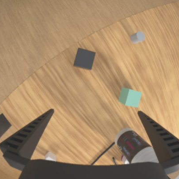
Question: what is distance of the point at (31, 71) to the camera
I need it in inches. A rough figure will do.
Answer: I'd estimate 37 in.

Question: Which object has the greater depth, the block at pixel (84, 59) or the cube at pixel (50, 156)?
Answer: The cube is deeper.

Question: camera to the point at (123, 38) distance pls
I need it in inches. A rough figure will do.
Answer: The point at (123, 38) sits about 9 in away.

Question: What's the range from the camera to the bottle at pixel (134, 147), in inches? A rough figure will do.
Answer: Maybe 7 in.

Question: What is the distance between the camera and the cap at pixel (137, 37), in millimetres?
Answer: Its depth is about 204 mm.

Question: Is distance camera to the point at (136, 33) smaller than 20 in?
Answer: yes

